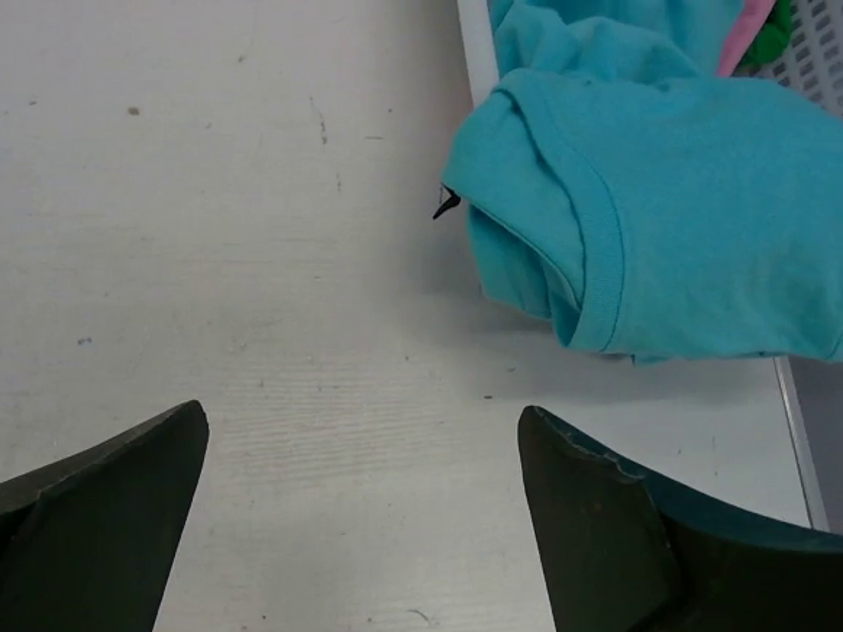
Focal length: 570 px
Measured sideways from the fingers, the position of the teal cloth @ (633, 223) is 10.5 centimeters right.
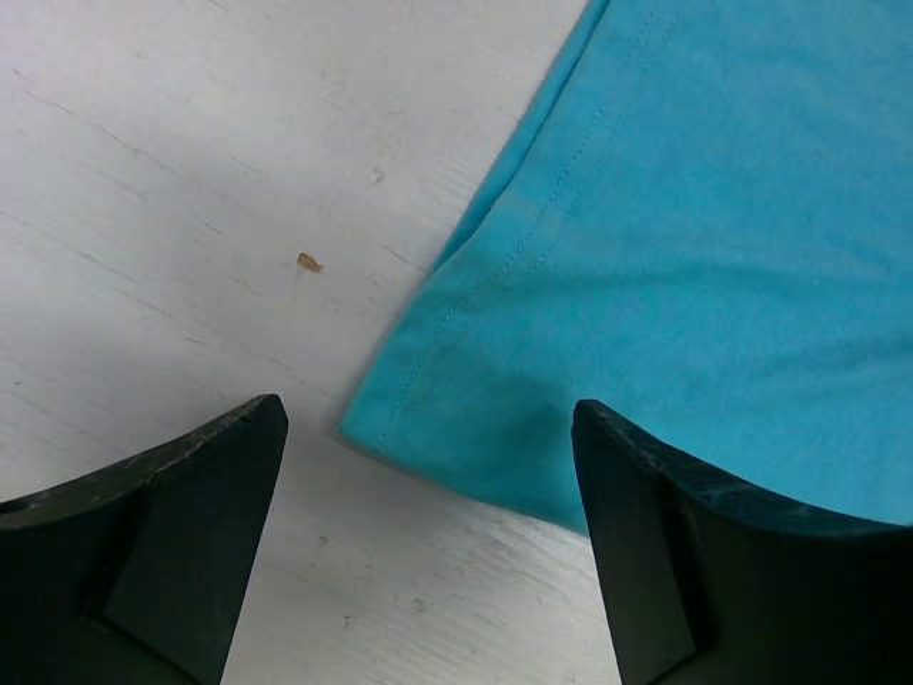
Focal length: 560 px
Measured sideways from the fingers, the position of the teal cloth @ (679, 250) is 7.1 centimeters right.
